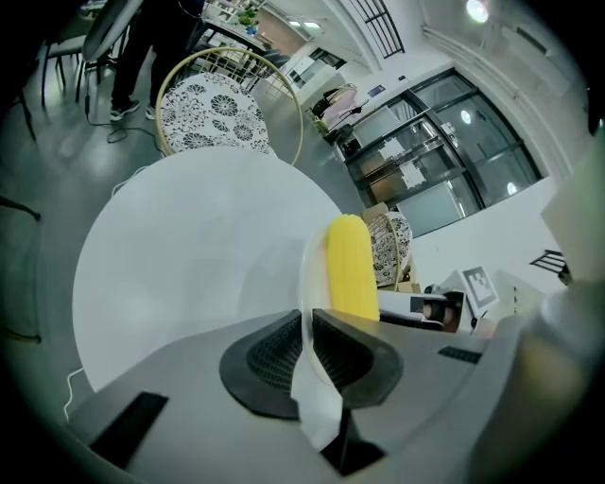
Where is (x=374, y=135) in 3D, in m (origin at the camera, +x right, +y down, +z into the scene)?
(1.854, -2.803, 3.069)

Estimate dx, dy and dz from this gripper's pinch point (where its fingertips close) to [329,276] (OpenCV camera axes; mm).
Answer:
(16, -19, 27)

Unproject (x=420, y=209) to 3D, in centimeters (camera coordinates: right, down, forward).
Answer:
(261.1, -71.7, 269.1)

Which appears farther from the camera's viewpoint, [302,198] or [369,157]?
[369,157]

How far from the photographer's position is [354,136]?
3.38 m

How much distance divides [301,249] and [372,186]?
3.79 metres

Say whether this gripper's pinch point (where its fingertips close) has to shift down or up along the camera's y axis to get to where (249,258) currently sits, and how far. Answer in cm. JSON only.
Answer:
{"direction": "up", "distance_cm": 3.3}

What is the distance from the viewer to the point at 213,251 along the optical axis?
0.430 feet

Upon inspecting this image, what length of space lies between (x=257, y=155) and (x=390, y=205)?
3.66 m

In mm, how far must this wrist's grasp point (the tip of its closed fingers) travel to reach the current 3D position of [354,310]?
44

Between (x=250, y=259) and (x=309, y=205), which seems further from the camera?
(x=309, y=205)

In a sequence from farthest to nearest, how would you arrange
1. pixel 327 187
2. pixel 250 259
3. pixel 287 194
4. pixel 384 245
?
pixel 327 187
pixel 384 245
pixel 287 194
pixel 250 259

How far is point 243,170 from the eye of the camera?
0.18 meters

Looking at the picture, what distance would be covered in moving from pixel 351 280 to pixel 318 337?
6.2cm

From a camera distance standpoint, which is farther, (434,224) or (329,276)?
(434,224)

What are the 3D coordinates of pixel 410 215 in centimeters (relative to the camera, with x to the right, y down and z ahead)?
(243.6, -59.8, 283.4)

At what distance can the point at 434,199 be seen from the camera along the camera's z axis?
2.47 meters

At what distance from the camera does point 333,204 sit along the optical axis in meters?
0.35

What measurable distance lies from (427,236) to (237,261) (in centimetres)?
342.8

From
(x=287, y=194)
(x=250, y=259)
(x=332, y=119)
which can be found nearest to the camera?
(x=250, y=259)

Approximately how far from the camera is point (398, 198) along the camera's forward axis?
2967mm

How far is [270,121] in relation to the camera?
1.91 m

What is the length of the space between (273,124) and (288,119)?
2.103ft

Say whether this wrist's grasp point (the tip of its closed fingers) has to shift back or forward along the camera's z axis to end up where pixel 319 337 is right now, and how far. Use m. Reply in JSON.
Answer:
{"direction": "back", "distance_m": 0.019}

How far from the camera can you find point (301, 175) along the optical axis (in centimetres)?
28.5

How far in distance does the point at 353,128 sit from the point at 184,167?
4.68 meters

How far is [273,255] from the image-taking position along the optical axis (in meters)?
0.18
